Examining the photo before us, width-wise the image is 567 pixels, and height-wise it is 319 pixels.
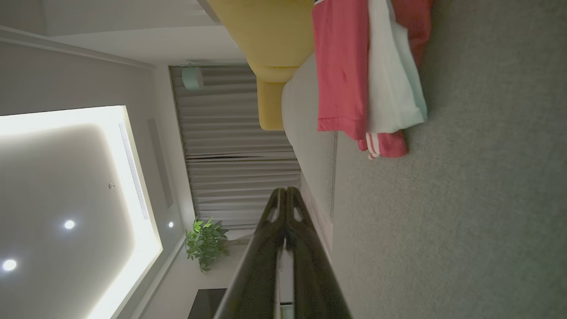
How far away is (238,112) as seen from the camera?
3.611 metres

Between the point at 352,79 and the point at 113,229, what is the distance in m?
2.950

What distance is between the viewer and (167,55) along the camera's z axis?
2.549 metres

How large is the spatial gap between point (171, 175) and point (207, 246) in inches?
57.42

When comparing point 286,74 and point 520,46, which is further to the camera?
point 286,74

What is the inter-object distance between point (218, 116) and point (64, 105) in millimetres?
1987

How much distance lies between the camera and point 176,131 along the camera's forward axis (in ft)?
11.955

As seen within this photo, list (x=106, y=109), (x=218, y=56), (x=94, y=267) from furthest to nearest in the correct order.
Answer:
1. (x=218, y=56)
2. (x=106, y=109)
3. (x=94, y=267)

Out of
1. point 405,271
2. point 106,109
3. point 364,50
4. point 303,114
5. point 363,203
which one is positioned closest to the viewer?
point 364,50

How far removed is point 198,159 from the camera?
385.9 centimetres

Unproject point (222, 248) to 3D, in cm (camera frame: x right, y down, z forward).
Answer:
(-101.3, 117.8, 358.7)

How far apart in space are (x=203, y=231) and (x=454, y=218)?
3.699m

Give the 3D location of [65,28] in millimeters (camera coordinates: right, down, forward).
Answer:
(-1619, -1106, 1510)

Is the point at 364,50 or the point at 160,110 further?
the point at 160,110

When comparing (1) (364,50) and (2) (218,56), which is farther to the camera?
(2) (218,56)

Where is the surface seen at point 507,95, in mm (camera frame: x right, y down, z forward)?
(111, -40, 102)

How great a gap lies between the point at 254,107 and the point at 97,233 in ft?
8.639

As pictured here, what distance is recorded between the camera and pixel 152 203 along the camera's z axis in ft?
10.758

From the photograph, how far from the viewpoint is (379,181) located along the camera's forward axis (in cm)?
22.3

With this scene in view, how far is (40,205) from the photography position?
4.945 feet

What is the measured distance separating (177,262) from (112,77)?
9.180ft

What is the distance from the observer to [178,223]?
4138 millimetres

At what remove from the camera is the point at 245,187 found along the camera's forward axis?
4.063m
